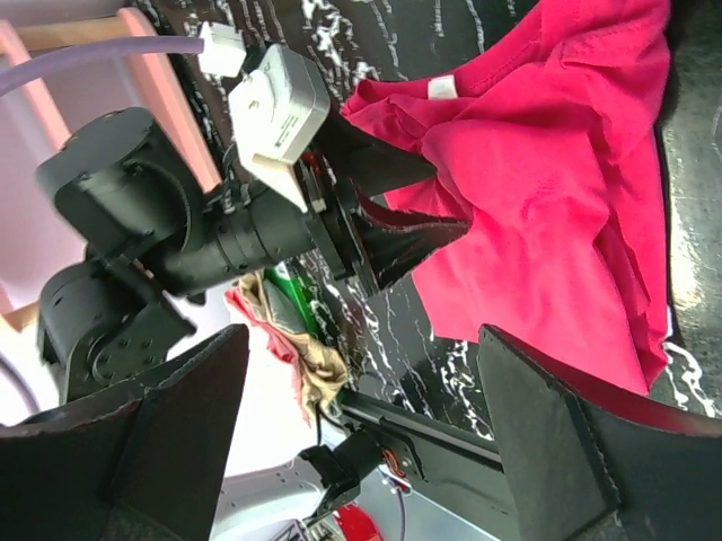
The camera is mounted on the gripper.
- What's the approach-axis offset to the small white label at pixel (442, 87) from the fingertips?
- Around 8.5in
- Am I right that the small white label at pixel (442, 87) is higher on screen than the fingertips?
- Yep
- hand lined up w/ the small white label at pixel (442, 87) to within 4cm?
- Nope
